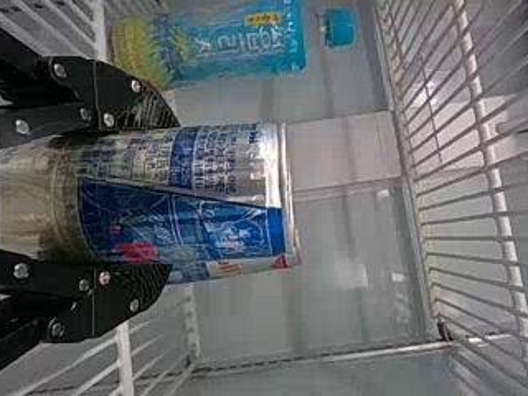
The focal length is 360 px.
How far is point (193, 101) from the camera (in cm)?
46.7
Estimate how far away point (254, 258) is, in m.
0.127
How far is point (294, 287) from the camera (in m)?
0.433
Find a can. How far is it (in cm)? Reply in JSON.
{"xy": [170, 197], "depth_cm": 12.3}
